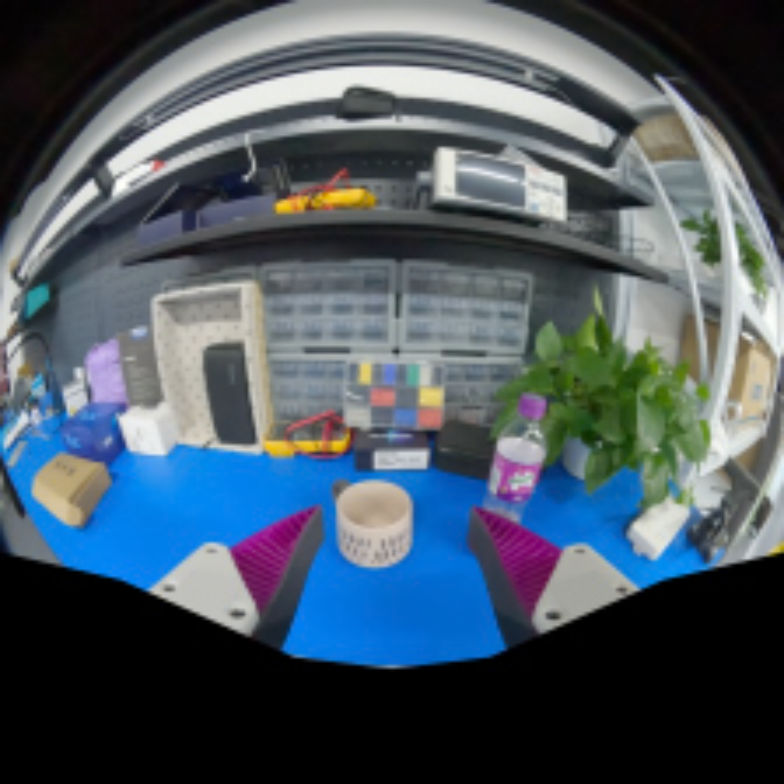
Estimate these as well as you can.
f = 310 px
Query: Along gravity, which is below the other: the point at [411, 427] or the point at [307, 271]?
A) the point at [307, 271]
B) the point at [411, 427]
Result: B
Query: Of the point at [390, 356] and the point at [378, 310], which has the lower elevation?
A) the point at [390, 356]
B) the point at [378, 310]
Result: A
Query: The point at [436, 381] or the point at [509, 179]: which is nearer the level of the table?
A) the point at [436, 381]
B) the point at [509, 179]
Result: A
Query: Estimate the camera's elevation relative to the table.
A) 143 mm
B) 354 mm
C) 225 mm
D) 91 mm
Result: B
